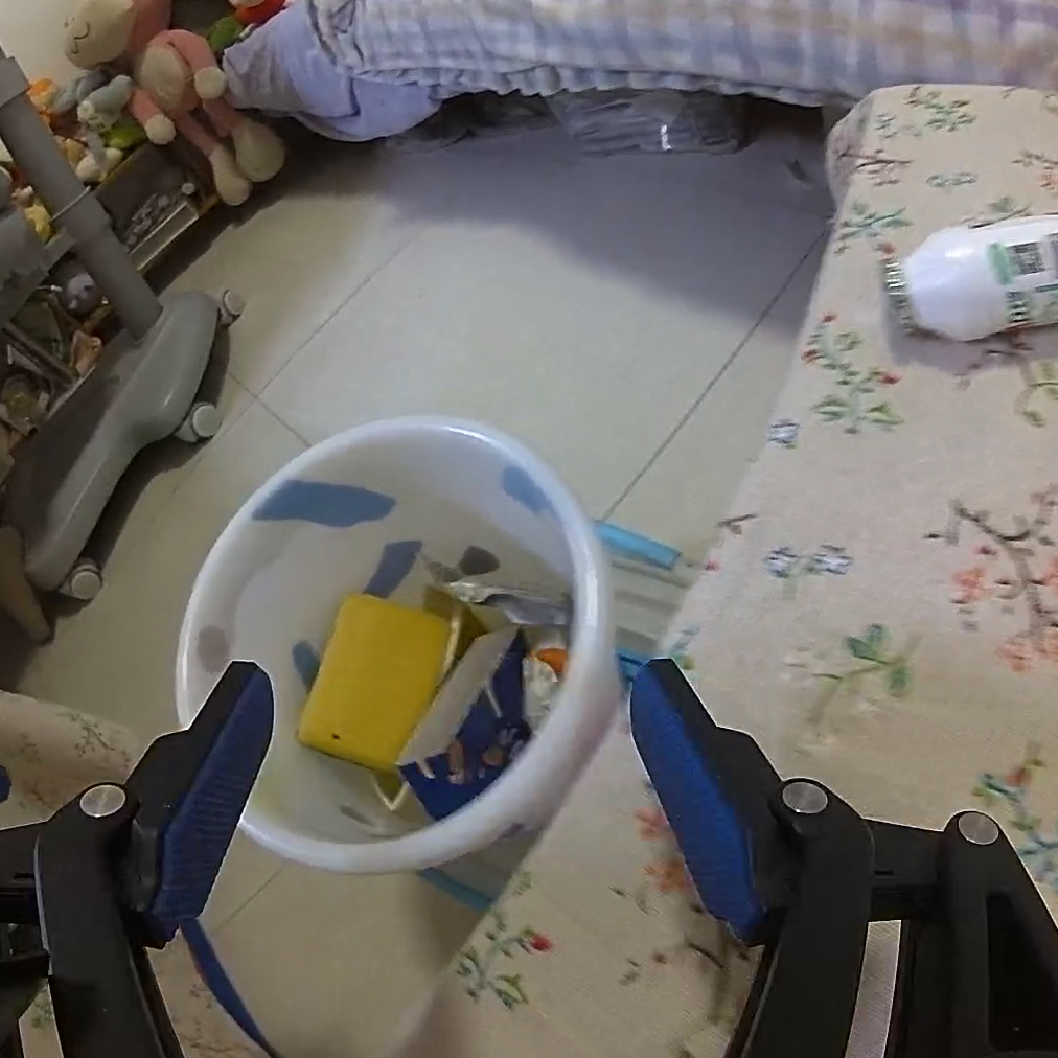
Estimate the distance from the camera to the white bottle.
a. 758mm b. 255mm c. 148mm d. 439mm
c. 148mm

Can you estimate how wide the sponge actually is?
a. 246mm b. 507mm c. 119mm d. 58mm
d. 58mm

The white bottle at pixel (946, 272) is how far from the sponge at pixel (383, 664)?
a. 294mm b. 783mm c. 180mm d. 480mm
a. 294mm

Depth estimate for the sponge, please.
a. 92mm b. 171mm c. 315mm
c. 315mm

